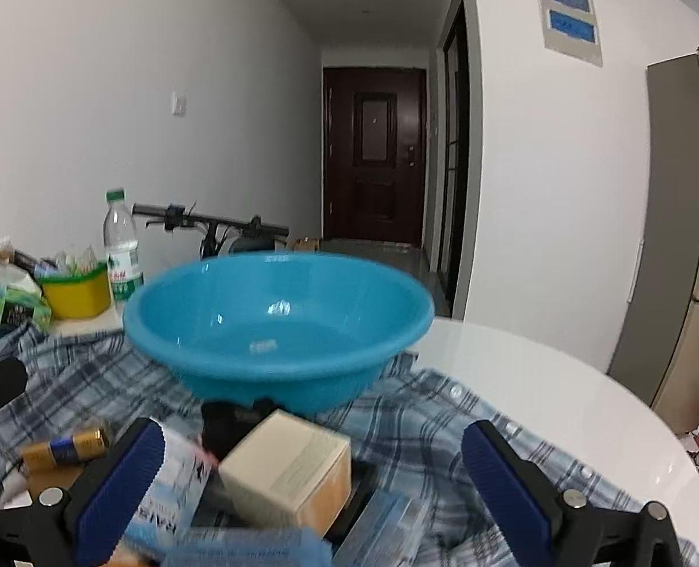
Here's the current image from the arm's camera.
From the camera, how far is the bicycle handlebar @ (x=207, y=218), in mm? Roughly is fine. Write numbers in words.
Nine hundred seventy millimetres
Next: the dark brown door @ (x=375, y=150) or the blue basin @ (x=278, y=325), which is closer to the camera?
The blue basin
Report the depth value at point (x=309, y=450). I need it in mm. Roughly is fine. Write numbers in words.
One hundred eighty-five millimetres
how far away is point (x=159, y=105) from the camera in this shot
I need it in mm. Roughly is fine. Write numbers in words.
One thousand one hundred twenty-five millimetres
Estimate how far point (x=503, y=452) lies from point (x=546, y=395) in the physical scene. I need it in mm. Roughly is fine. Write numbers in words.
Three hundred seventy-eight millimetres
